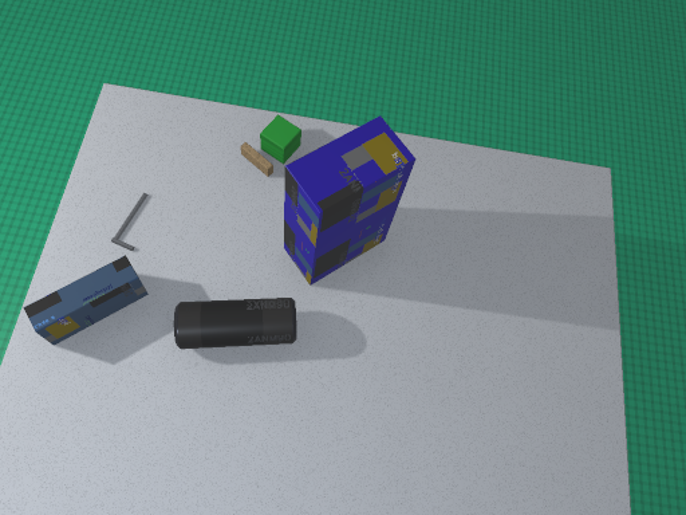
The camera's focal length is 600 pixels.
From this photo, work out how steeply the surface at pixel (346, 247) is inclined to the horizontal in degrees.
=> 90°
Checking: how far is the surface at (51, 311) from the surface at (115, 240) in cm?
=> 12.7 cm
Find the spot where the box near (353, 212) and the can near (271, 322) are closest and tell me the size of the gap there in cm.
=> 3.5 cm
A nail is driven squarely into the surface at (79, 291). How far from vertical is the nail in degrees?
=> 0°
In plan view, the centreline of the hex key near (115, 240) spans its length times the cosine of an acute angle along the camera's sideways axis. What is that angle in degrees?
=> 67°
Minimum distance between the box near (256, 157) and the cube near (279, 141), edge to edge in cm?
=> 1.5 cm
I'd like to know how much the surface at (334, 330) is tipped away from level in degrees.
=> 0°
